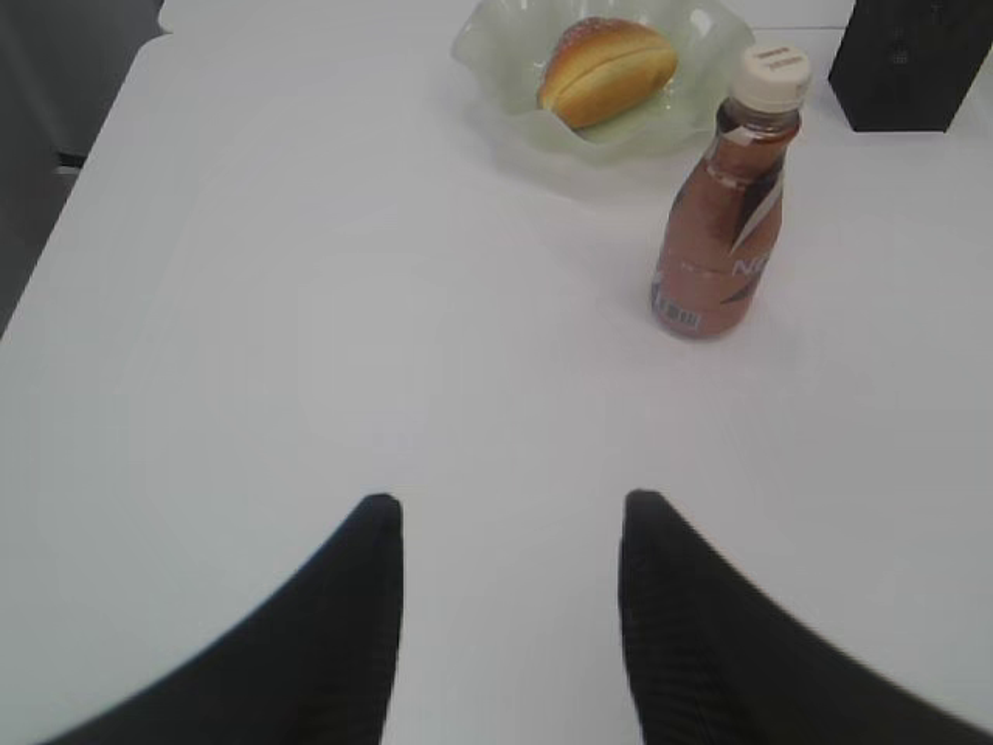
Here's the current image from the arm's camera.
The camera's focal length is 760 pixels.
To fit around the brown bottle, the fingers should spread 45 mm.
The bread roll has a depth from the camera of 532 mm.
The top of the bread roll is 53 mm above the work surface.
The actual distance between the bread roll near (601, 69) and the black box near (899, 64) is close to 200 mm.
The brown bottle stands 159 mm high.
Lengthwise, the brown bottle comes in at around 158 mm.
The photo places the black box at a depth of 521 mm.
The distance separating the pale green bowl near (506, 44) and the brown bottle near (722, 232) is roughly 277 mm.
